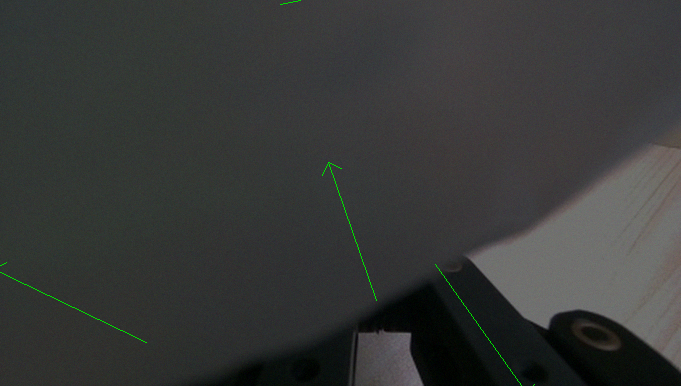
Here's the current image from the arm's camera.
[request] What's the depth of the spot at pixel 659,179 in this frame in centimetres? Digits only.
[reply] 16.9
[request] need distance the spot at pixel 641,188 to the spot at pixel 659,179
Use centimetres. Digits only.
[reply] 1.5
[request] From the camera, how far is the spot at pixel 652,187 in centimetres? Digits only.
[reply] 16.5
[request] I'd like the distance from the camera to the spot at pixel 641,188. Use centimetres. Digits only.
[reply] 16.3
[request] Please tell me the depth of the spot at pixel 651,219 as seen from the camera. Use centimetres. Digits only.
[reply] 15.4
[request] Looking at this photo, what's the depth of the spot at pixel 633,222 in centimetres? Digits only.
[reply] 15.1
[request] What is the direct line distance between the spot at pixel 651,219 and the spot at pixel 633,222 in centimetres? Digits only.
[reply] 1.0
